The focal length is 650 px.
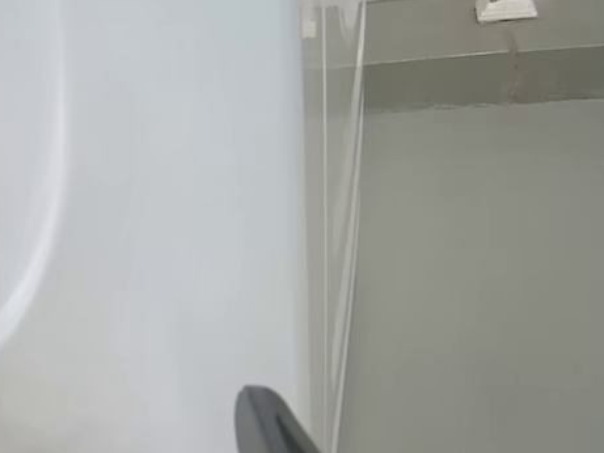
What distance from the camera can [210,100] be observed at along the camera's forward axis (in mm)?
176

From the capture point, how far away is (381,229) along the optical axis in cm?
73.5

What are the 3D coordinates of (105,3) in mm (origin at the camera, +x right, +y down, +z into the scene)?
(-48, -57, 162)

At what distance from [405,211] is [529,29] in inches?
12.64

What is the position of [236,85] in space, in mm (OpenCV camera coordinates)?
(-17, -36, 173)

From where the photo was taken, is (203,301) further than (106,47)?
Yes

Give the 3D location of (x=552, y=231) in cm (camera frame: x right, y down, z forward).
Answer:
(23.0, 0.8, 72.6)

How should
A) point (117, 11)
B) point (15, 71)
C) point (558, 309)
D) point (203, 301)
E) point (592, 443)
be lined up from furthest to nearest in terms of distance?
1. point (558, 309)
2. point (592, 443)
3. point (203, 301)
4. point (15, 71)
5. point (117, 11)

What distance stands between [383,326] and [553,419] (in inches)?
5.72

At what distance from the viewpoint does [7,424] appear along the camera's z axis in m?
0.282

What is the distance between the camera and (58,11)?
0.554 feet

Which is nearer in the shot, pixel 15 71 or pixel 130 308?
pixel 15 71

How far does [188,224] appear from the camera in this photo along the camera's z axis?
0.200m

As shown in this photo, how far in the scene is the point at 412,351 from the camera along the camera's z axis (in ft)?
1.941

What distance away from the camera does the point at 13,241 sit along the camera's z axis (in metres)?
0.230

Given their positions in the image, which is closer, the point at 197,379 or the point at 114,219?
the point at 114,219

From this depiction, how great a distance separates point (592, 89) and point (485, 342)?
446mm

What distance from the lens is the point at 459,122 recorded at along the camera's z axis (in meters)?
0.906

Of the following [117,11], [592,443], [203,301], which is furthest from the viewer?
[592,443]

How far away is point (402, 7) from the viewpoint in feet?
3.297

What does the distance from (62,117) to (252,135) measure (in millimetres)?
57

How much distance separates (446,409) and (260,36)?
0.438 metres
